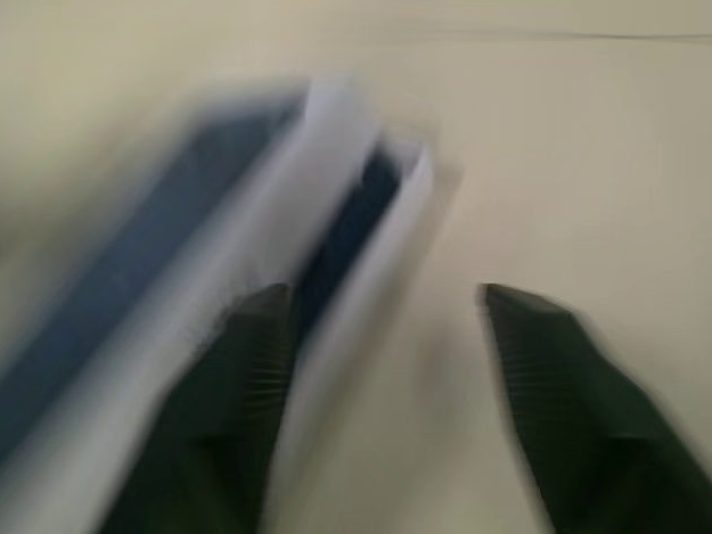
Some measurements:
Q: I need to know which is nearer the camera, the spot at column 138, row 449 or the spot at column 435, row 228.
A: The spot at column 138, row 449
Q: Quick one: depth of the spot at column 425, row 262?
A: 6 inches
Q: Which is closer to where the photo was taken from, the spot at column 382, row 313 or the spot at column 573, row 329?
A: The spot at column 573, row 329
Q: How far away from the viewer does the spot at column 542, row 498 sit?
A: 3 inches
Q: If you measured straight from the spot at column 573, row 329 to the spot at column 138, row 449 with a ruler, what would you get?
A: 3 inches
